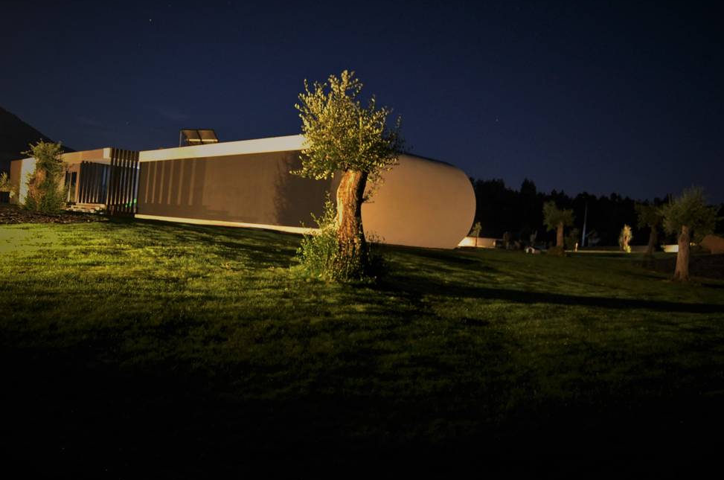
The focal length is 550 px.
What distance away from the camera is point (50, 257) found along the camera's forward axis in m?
13.8

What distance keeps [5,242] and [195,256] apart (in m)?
5.26

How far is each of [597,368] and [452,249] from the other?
2599cm

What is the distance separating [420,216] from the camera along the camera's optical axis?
1248 inches

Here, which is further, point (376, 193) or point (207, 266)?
point (376, 193)

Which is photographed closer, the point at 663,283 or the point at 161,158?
the point at 663,283

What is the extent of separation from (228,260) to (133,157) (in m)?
32.0

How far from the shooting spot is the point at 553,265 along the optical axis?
3297cm

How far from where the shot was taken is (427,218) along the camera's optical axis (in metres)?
32.2

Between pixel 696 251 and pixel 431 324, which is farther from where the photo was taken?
pixel 696 251

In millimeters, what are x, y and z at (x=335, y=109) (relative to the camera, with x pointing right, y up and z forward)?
(-793, 3982, 16727)

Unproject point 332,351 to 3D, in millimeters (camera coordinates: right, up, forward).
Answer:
(-502, -1880, 9232)

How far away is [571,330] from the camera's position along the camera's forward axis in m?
12.9

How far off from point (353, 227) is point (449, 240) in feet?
65.0

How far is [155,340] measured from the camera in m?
8.73

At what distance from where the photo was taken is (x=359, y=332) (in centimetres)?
1057

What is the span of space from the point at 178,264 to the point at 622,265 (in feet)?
112

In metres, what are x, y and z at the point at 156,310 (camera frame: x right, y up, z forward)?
(-3.85, -1.33, 10.26)

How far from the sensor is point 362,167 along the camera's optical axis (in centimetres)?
1598

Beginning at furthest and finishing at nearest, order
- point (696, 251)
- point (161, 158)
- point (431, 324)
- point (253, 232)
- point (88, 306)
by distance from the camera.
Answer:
point (696, 251) > point (161, 158) > point (253, 232) > point (431, 324) > point (88, 306)

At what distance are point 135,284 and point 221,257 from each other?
185 inches

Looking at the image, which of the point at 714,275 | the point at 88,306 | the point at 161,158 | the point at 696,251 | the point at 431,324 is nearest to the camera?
the point at 88,306

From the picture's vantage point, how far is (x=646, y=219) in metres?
47.3
